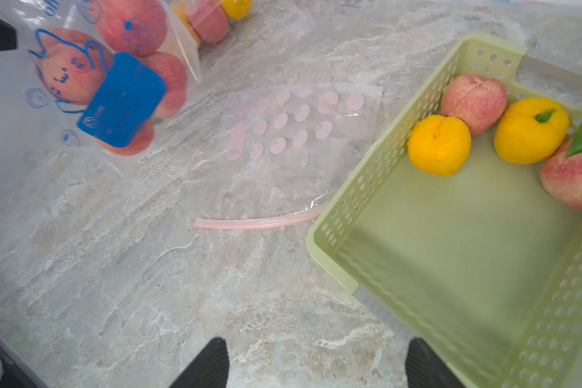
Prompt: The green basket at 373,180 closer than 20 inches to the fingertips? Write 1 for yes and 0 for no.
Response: 1

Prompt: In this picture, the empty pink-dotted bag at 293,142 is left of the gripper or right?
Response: left

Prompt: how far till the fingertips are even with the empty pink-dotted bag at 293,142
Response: 13.2 inches

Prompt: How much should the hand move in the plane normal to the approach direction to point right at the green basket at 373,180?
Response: right: 2.4 inches, down: 1.6 inches

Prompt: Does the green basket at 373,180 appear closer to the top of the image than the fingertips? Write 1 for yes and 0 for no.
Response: 1

